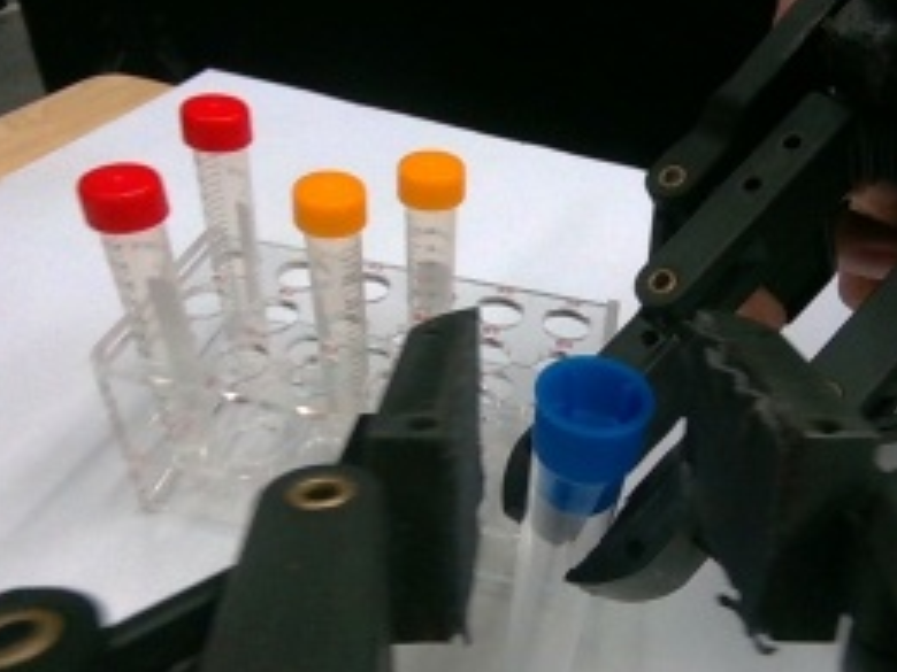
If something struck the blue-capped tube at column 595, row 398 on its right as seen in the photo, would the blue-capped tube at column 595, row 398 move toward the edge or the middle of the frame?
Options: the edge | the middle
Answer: the middle
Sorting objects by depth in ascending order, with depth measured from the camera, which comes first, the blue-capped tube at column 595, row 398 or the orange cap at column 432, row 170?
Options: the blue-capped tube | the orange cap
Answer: the blue-capped tube
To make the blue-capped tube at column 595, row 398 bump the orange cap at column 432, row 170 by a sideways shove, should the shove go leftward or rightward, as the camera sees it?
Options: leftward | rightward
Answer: leftward
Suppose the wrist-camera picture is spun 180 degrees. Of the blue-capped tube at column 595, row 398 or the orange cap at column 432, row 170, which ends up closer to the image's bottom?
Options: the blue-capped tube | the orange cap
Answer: the orange cap
